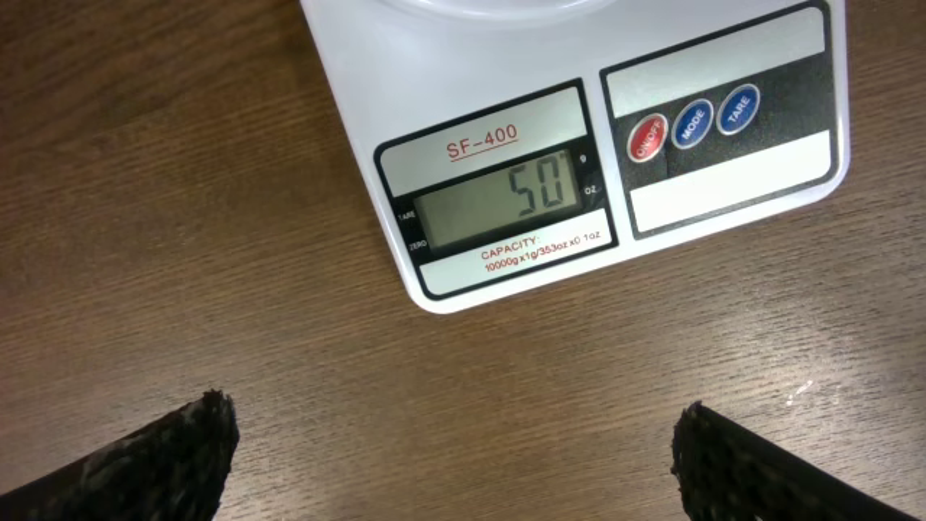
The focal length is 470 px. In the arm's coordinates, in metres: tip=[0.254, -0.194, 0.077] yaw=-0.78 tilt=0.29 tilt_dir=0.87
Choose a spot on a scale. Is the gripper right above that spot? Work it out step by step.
Scale: at (725, 172)
Spot straight below the gripper: (467, 311)
Gap right in the picture ≈ 0.084 m
Gap up in the picture ≈ 0.053 m
Picture right, in the arm's axes = (cos(yaw), sin(yaw)) = (cos(-0.78), sin(-0.78)) = (0.711, -0.703)
Picture up, in the arm's axes = (-sin(yaw), cos(yaw)) = (0.703, 0.711)
Move = gap right × picture right + gap up × picture up = 0.084 × (0.711, -0.703) + 0.053 × (0.703, 0.711) = (0.097, -0.021) m
Goal = tip + move = (0.254, -0.194) + (0.097, -0.021) = (0.351, -0.215) m
Length of the move = √(0.097² + (-0.021)²) = 0.099 m
Lined up (within 0.02 m)? 0.099 ≥ 0.02, so no
